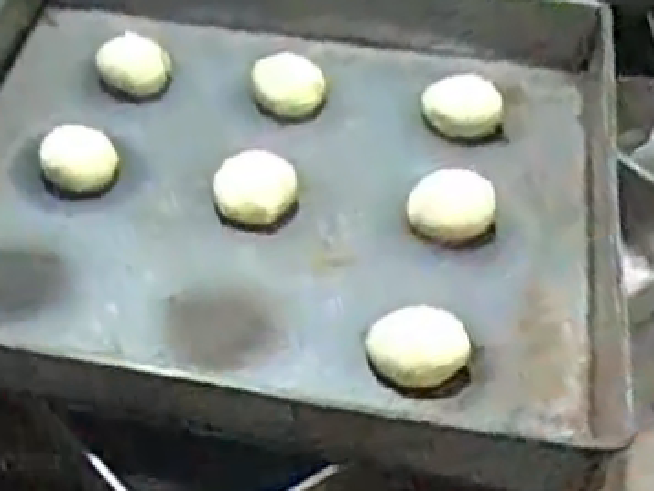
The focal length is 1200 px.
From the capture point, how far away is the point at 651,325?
3.047ft

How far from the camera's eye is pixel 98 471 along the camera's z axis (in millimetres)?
646

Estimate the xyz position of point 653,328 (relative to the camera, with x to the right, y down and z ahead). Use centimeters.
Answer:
(23.8, 6.2, 93.0)

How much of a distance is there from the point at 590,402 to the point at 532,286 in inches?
4.02

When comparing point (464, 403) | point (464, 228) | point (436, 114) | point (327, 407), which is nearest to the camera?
point (327, 407)

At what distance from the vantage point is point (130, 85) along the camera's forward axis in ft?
3.085

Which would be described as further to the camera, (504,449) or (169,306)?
(169,306)

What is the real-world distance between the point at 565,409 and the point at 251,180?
0.828ft

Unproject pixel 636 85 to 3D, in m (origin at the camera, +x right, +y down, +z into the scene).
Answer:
(0.319, -0.166, 1.326)

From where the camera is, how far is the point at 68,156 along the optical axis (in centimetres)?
81.9

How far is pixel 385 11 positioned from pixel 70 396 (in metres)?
0.483

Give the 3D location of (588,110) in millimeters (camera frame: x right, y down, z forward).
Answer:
(199, -103, 970)

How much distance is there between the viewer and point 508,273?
0.811 metres

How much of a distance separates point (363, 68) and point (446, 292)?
24.7 centimetres

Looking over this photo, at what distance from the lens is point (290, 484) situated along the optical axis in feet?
2.156

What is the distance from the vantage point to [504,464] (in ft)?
2.124

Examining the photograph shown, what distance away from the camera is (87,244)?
78.8cm

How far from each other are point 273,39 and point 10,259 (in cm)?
33.7

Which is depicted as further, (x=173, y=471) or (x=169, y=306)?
(x=169, y=306)

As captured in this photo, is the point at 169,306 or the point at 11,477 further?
the point at 169,306

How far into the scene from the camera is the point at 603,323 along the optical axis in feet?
2.531

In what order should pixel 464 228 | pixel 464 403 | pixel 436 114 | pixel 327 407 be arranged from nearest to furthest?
1. pixel 327 407
2. pixel 464 403
3. pixel 464 228
4. pixel 436 114

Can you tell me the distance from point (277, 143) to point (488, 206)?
18.6cm
